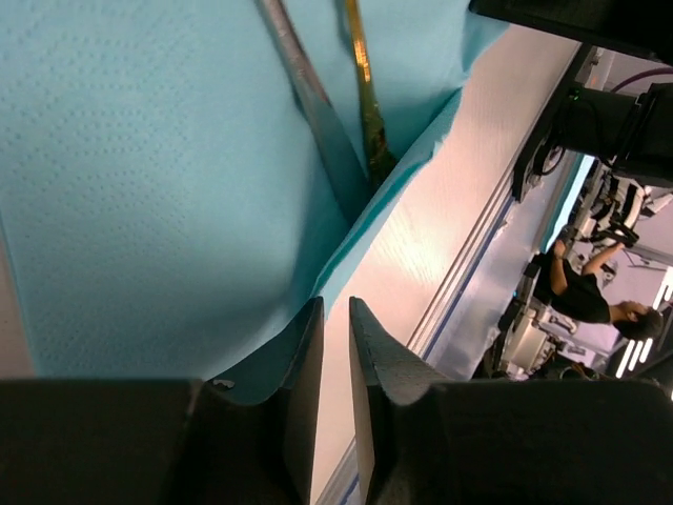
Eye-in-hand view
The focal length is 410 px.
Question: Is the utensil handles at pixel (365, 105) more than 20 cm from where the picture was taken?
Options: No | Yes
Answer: No

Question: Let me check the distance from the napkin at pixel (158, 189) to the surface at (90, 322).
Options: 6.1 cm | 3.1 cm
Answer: 3.1 cm

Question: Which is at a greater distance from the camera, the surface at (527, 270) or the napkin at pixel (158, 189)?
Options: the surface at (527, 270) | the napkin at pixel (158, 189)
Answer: the surface at (527, 270)

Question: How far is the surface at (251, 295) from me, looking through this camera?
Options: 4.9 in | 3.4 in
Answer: 4.9 in

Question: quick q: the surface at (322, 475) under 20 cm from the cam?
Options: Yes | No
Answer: No

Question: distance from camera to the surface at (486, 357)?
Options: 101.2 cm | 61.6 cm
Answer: 101.2 cm

